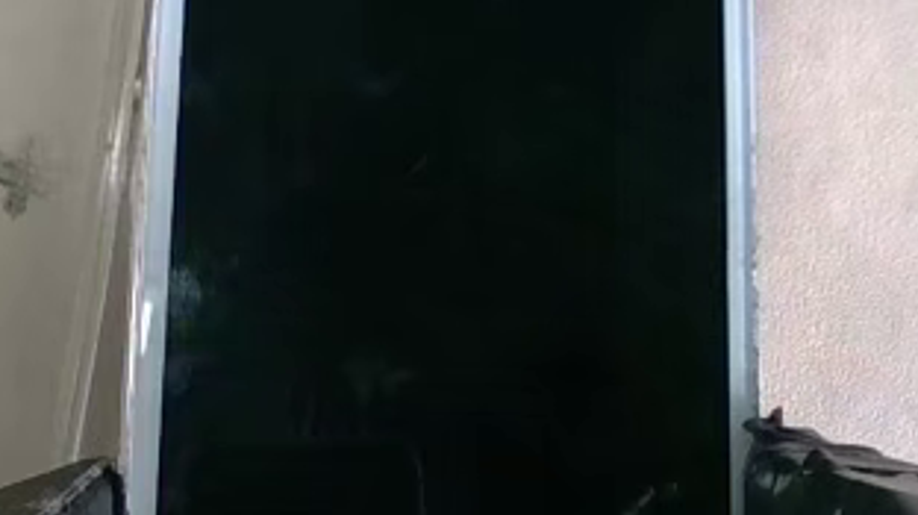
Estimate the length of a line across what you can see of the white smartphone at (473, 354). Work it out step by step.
Physical span ≈ 5.5 cm
Endpoints: (127, 354), (754, 354)
Span in pixels = 754 − 127 = 627 px
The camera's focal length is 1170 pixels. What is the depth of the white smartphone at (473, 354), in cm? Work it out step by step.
Distance from the camera = focal length × physical span / span in pixels = 1170 × 5.5 / 627 = 10.3 cm
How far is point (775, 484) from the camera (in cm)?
9.3
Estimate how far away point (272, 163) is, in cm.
10.0
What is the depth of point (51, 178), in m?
0.117
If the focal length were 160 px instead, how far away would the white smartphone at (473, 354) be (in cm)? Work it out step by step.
Distance from the camera = focal length × physical span / span in pixels = 160 × 5.5 / 627 = 1.4 cm
